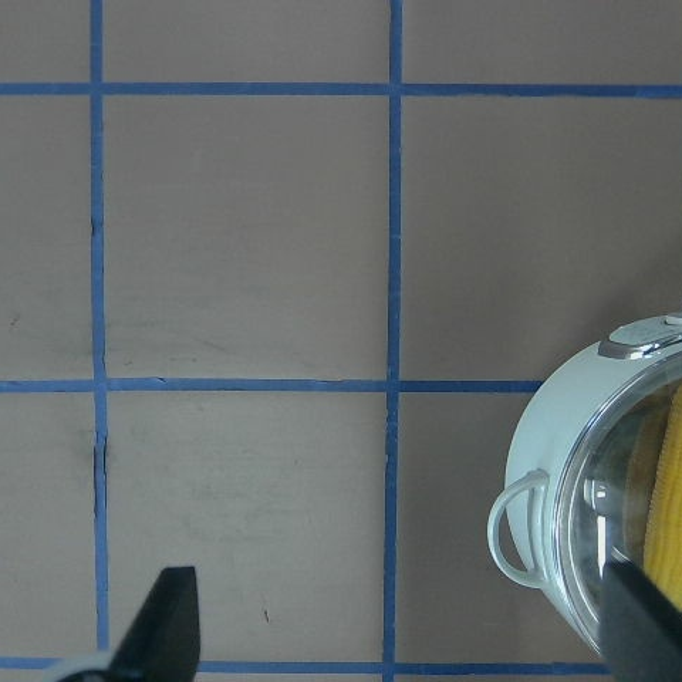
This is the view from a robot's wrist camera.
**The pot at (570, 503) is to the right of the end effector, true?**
Yes.

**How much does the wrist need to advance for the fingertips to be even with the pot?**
About 24.2 cm.

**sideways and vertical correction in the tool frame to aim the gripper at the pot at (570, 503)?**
Right by 12.9 cm and down by 6.8 cm.

